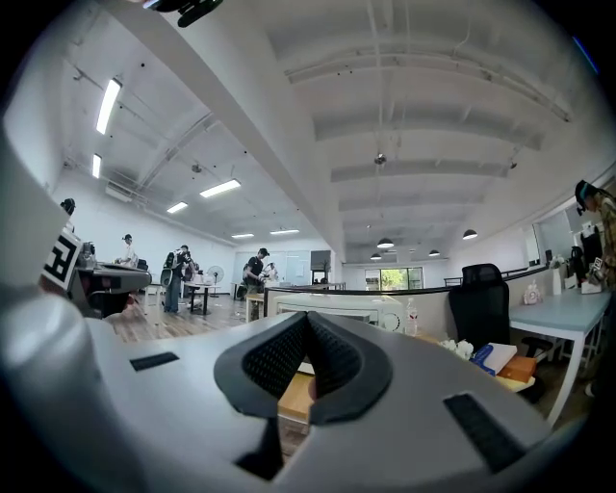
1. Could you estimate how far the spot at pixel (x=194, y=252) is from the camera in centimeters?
Approximately 494 cm
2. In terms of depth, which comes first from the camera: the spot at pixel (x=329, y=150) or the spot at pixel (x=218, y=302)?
The spot at pixel (x=329, y=150)
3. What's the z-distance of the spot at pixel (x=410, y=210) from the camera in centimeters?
Approximately 423 cm
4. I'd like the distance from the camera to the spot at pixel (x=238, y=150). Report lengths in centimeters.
Approximately 254 cm
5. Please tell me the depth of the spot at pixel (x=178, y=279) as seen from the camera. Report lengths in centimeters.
Approximately 274 cm
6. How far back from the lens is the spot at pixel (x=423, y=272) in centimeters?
Approximately 497 cm
